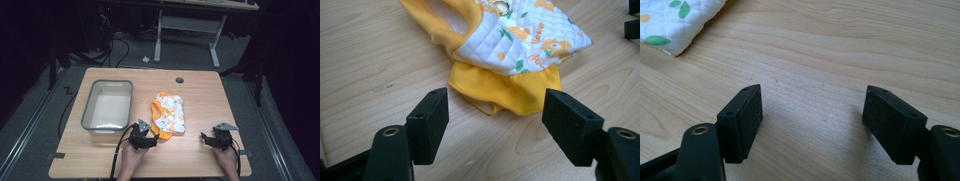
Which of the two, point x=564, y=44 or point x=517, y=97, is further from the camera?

point x=564, y=44

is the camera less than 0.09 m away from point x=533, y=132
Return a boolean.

false

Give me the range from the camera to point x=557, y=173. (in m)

0.123 m

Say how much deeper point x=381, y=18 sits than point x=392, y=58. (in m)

0.028 m

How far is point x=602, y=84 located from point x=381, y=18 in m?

0.258 m

